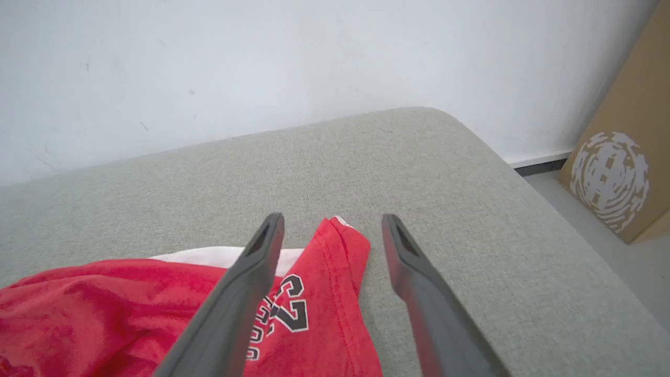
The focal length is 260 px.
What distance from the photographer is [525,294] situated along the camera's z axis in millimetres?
189

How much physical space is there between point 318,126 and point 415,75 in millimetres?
249

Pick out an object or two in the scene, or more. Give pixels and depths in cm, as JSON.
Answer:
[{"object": "brown cardboard box", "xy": [623, 173], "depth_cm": 53.6}, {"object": "garment", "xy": [324, 293], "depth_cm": 17.1}]

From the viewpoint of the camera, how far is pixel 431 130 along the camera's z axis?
1.252ft

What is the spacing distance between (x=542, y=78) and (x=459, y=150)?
0.432m

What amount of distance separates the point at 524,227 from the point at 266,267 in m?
0.250

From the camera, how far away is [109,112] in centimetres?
48.9

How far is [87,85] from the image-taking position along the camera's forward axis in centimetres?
45.0

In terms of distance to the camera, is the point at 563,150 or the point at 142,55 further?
the point at 563,150

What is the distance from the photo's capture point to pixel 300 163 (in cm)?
33.6

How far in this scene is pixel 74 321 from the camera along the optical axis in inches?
6.06

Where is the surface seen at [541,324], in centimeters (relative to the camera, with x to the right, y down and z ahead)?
(14.3, 9.5, 17.3)

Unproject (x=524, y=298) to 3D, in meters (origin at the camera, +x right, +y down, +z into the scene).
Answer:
(0.141, 0.082, 0.186)

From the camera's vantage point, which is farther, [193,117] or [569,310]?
[193,117]

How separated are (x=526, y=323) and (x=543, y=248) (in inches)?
3.00

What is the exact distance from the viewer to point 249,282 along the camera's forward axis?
0.245ft

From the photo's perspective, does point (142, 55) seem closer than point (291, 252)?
No

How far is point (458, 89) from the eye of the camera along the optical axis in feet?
1.836
